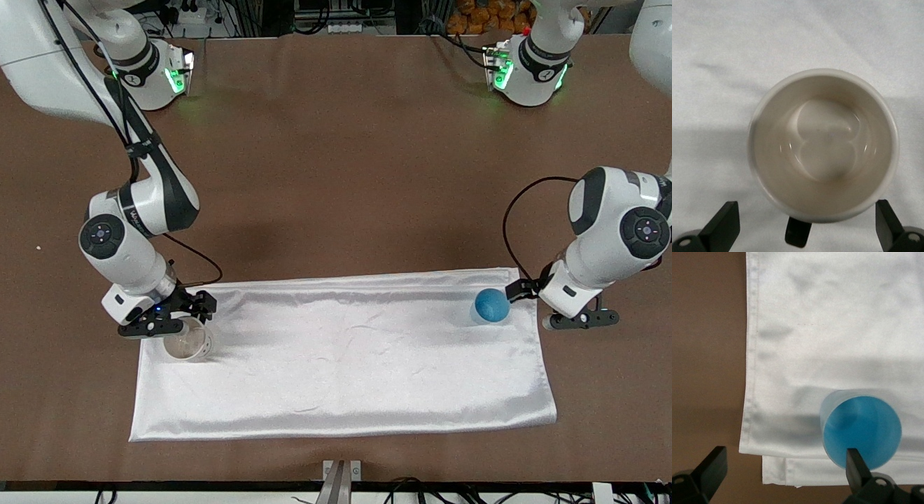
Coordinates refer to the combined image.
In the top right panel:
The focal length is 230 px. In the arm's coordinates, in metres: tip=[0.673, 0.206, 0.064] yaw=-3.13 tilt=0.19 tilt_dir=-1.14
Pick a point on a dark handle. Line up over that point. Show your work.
Dark handle: pixel (798, 231)
Going straight down, the gripper lands at: (809, 200)
Gap right in the picture ≈ -0.008 m
Gap up in the picture ≈ -0.023 m
Picture right, in the arm's axes = (cos(yaw), sin(yaw)) = (cos(-3.13), sin(-3.13)) = (-1.000, -0.012)
Picture up, in the arm's axes = (-sin(yaw), cos(yaw)) = (0.012, -1.000)
Move = gap right * picture right + gap up * picture up = -0.008 * (-1.000, -0.012) + (-0.023) * (0.012, -1.000) = (0.008, 0.023) m
Target = tip + move = (0.673, 0.206) + (0.008, 0.023) = (0.681, 0.229) m
Length of the move = sqrt(0.008^2 + 0.023^2) = 0.024 m
Lined up before the move (within 0.02 m)? 0.024 >= 0.02, so no
